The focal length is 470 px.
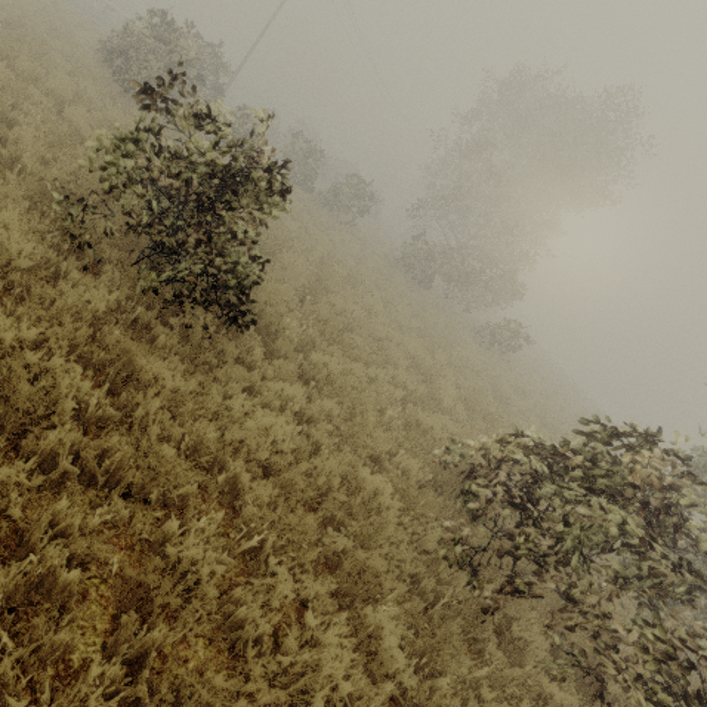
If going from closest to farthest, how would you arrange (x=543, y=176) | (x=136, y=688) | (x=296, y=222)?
(x=136, y=688), (x=296, y=222), (x=543, y=176)

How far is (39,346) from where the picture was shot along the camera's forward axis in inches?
161

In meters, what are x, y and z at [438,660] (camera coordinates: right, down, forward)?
(0.76, 2.82, 4.73)

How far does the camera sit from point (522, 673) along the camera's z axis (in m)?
5.56

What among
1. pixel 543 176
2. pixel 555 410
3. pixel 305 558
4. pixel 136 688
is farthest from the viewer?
pixel 543 176

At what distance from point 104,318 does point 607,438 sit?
629 centimetres

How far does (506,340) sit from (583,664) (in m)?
20.0

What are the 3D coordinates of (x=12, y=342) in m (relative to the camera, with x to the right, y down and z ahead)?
(-2.68, -0.09, 3.49)

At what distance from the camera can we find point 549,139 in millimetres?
24685

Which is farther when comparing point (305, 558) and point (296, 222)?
point (296, 222)

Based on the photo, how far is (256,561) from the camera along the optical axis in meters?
4.31

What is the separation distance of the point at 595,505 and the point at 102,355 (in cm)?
520

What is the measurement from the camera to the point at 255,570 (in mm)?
4310

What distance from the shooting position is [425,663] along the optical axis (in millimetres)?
4805

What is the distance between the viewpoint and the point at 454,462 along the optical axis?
25.0ft

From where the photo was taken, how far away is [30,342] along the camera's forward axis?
12.6 ft

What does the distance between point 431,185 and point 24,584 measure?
29738mm

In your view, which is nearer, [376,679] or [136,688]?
[136,688]

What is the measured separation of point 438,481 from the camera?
317 inches

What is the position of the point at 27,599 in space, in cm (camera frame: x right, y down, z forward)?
(-206, 154, 294)

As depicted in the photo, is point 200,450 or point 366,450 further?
point 366,450
